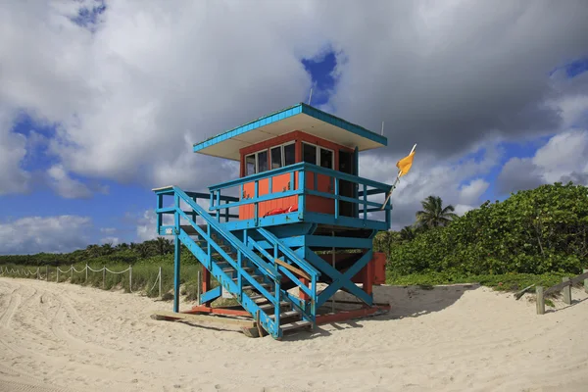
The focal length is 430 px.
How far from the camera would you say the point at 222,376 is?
576cm

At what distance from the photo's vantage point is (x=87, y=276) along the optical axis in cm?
2241

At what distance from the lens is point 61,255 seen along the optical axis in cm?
5316

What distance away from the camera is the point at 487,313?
36.2ft

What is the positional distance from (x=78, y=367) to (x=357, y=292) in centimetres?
643

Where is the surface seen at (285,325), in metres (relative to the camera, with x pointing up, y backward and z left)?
(-2.44, -8.12, 0.16)

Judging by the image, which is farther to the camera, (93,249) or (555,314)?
(93,249)

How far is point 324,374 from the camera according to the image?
594 cm

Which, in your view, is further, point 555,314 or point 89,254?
point 89,254

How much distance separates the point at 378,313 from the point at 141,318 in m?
5.99

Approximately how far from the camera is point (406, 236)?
4344cm

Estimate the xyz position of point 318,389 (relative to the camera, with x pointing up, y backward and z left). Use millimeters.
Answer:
(-2379, -5312, -307)

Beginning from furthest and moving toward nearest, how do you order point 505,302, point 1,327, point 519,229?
point 519,229 → point 505,302 → point 1,327

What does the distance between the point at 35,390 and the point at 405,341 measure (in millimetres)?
5858

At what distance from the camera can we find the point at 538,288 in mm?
10234

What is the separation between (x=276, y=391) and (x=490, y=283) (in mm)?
10382

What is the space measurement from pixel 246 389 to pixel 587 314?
329 inches

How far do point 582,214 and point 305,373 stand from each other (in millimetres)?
13079

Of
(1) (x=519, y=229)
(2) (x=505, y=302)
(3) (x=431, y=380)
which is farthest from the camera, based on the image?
(1) (x=519, y=229)

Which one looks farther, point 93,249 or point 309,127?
point 93,249

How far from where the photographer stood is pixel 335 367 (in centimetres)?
631

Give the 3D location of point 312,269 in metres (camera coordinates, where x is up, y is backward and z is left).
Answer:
(-1.45, -8.45, -0.35)

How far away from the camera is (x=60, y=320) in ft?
35.6
